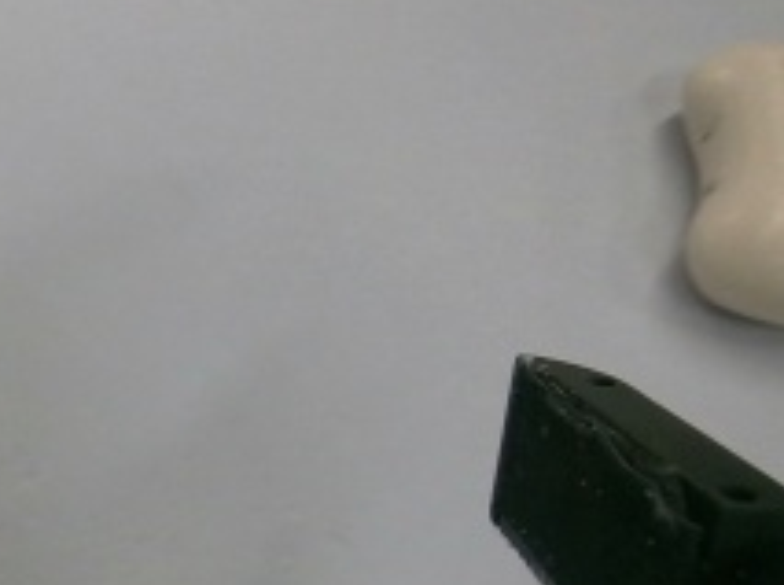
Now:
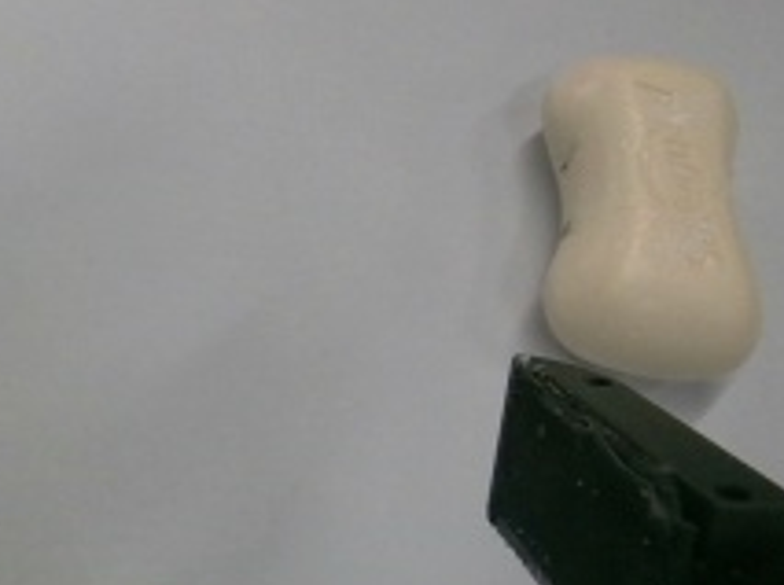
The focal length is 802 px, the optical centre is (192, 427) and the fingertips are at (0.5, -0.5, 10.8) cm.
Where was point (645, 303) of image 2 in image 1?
out of view
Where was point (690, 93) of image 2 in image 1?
out of view
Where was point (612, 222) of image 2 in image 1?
[760, 179]
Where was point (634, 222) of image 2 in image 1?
[783, 178]
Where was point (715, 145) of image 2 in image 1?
out of view
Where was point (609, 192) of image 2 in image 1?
[756, 154]
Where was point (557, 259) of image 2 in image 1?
[700, 214]
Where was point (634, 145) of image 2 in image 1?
[782, 113]
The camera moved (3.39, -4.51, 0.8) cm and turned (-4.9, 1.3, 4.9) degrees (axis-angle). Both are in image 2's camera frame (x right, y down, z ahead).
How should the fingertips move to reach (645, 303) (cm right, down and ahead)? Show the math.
In image 1: out of view, so can't triangulate
Estimated depth ≈ 19.0 cm
Right of the camera ≈ 10.9 cm
Down from the camera ≈ -3.0 cm
From the fingertips = (right, down, depth) - fingertips = (10.9, -3.0, 19.0) - (0.5, -0.5, 10.8) = (10.4, -2.5, 8.2) cm
If I closed now, would that point be between the fingertips? no
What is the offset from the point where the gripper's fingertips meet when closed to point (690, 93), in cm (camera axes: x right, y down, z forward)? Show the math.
In image 1: out of view, so can't triangulate
Estimated depth ≈ 21.0 cm
Right of the camera ≈ 13.2 cm
Down from the camera ≈ -8.9 cm
From the fingertips = (right, down, depth) - fingertips = (13.2, -8.9, 21.0) - (0.5, -0.5, 10.8) = (12.7, -8.4, 10.2) cm
If I closed now, would that point be between the fingertips? no
